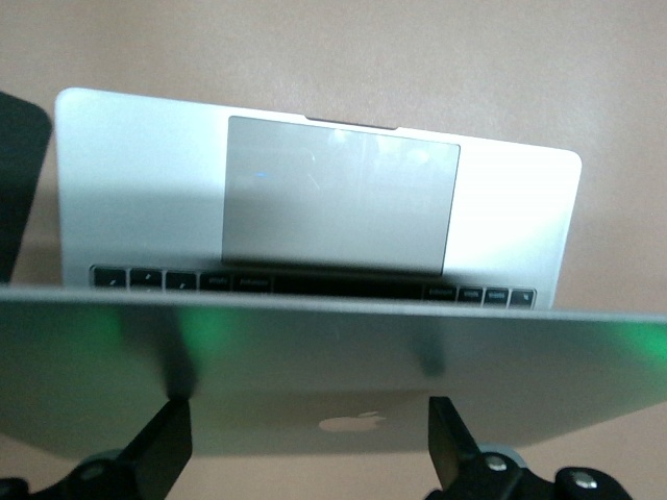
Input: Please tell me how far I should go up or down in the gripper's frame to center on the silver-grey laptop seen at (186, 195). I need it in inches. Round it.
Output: up by 4 in
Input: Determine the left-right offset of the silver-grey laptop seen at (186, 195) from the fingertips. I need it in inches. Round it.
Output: left by 3 in
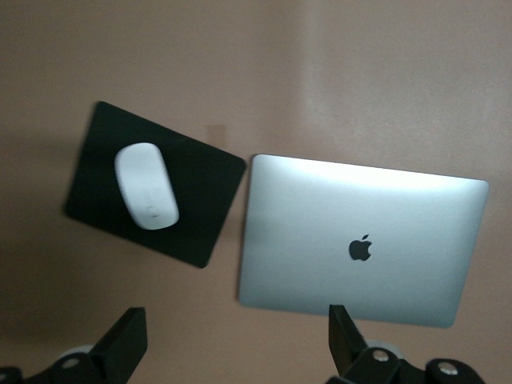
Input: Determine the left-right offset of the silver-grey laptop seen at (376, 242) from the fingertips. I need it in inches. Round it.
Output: right by 7 in
